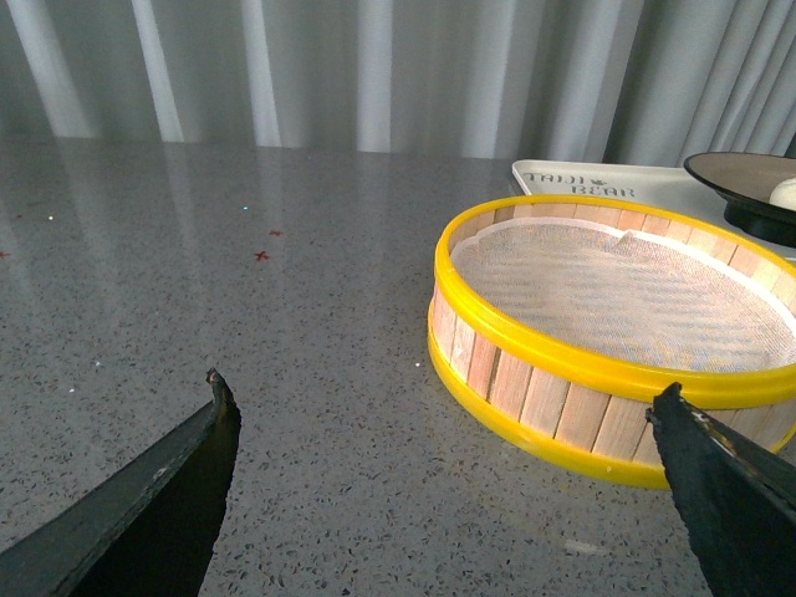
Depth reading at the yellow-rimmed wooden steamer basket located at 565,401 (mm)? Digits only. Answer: 224
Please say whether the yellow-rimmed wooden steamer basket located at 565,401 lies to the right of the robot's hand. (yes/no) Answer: Yes.
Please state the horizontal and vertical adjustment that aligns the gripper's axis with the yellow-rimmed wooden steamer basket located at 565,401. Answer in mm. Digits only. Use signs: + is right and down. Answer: [67, 80]
